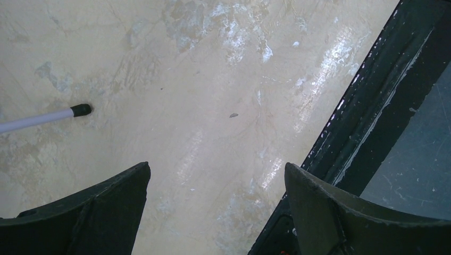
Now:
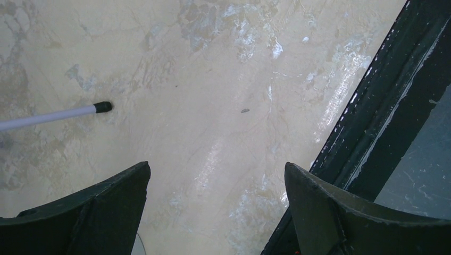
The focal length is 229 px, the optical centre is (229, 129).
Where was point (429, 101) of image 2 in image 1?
[409, 109]
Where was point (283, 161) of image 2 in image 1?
[271, 166]
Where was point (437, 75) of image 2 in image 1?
[418, 85]
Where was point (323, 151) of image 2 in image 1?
[309, 155]
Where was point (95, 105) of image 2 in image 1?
[72, 108]
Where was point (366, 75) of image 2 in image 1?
[353, 82]
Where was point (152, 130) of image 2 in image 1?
[137, 135]
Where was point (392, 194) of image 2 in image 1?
[371, 196]
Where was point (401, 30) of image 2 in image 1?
[387, 38]
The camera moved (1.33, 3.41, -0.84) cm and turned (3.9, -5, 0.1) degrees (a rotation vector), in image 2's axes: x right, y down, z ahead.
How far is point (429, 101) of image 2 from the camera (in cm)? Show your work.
Same point in image 1: (409, 109)
Lens distortion: small
With the camera's turn undone = (409, 109) rotated by (-3.9, 5, -0.1) degrees = (443, 123)
Disparity in y = 123 − 101 = 22 px
Pixels from centre = 123 − 129 = -6 px
Depth = (focal length × move down − pixels from centre × move ahead) ÷ disparity = (229 × 3.41 − (-6) × (-0.84)) ÷ 22 = (780.89 − 5.04) ÷ 22 = 775.85 ÷ 22 = 35.3 cm
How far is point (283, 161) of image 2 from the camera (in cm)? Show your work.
Same point in image 1: (271, 166)
Lens distortion: small
With the camera's turn undone = (271, 166) rotated by (-3.9, 5, -0.1) degrees = (293, 183)
Disparity in y = 183 − 161 = 22 px
Pixels from centre = 183 − 129 = 54 px
Depth = (focal length × move down − pixels from centre × move ahead) ÷ disparity = (229 × 3.41 − 54 × (-0.84)) ÷ 22 = (780.89 − (-45.36)) ÷ 22 = 826.25 ÷ 22 = 37.6 cm
